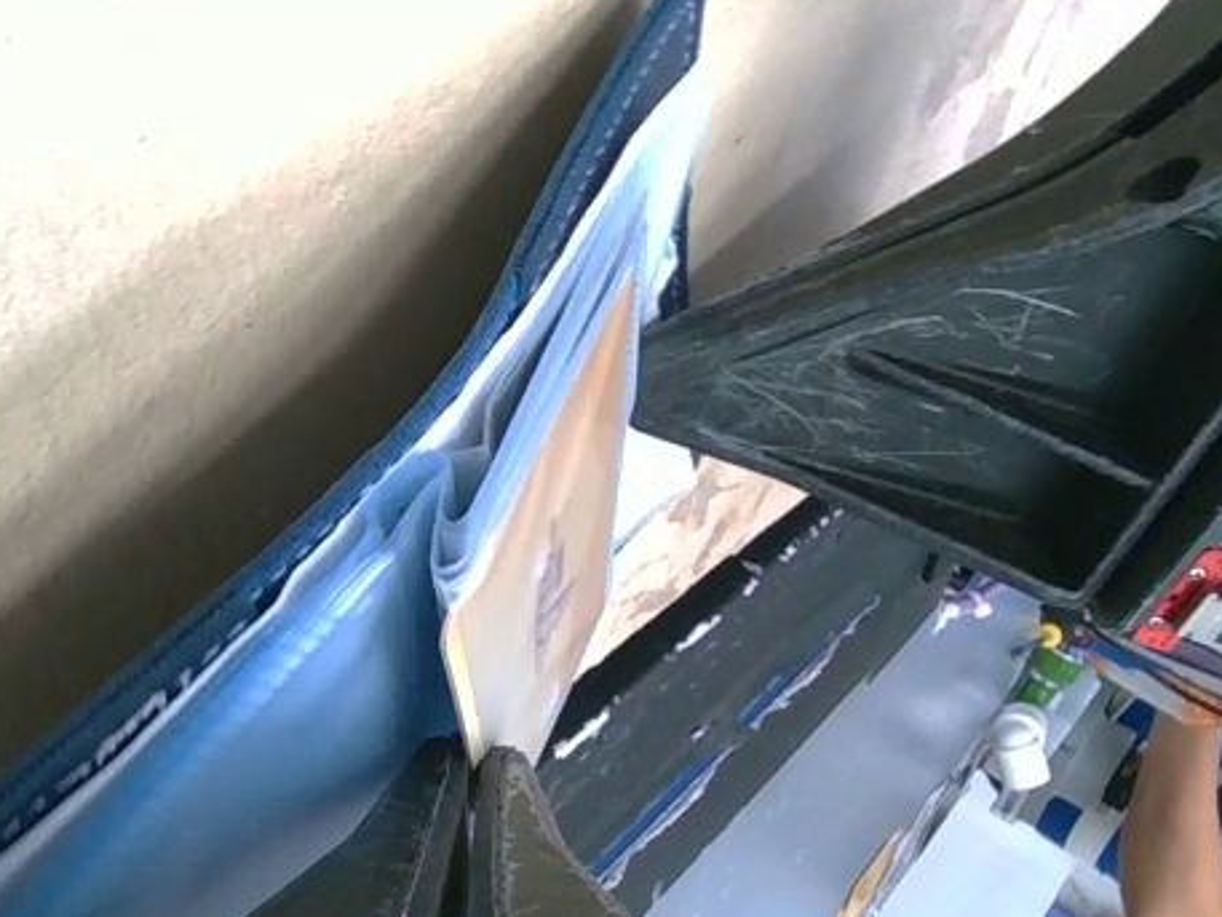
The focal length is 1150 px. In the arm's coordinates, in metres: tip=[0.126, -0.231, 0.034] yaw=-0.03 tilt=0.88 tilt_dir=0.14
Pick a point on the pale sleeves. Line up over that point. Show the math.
Pale sleeves: pixel (239, 781)
Spot straight below the gripper: (317, 658)
Error right in the picture ≈ -0.028 m
Error up in the picture ≈ 0.016 m (as if seen from straight overhead; perspective puts the point's pixel below the landing spot)
Picture right, in the arm's axes = (cos(yaw), sin(yaw)) = (cos(-0.03), sin(-0.03)) = (1.000, -0.030)
Picture up, in the arm's axes = (-sin(yaw), cos(yaw)) = (0.030, 1.000)
Move = error right × picture right + error up × picture up = -0.028 × (1.000, -0.030) + 0.016 × (0.030, 1.000) = (-0.028, 0.017) m
Goal = tip + move = (0.126, -0.231) + (-0.028, 0.017) = (0.098, -0.214) m
Length of the move = √((-0.028)² + 0.017²) = 0.033 m
Lined up before the move (within 0.02 m)? 0.033 ≥ 0.02, so no
